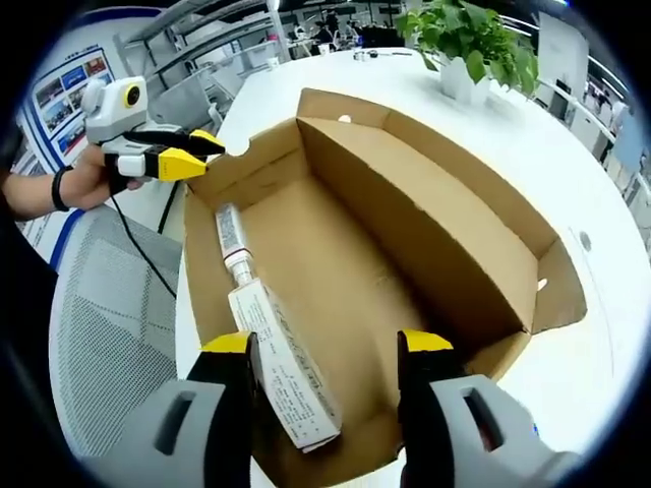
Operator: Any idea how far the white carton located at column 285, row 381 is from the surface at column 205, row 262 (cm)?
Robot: 13 cm.
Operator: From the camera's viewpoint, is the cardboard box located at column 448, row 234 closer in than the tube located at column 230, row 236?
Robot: Yes.
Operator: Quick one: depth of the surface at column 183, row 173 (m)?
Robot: 0.16 m.
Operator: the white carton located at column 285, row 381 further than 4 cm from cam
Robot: Yes.
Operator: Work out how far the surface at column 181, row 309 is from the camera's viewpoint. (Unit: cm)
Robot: 21 cm.
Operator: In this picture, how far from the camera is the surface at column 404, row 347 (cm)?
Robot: 8 cm.
